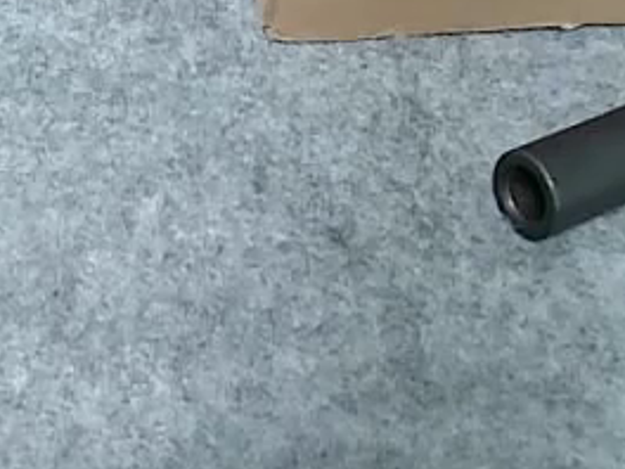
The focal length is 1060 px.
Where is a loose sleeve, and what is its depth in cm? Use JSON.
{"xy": [595, 166], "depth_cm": 19.8}
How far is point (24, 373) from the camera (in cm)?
18.8
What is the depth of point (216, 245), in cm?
20.2
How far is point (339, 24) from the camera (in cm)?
22.1
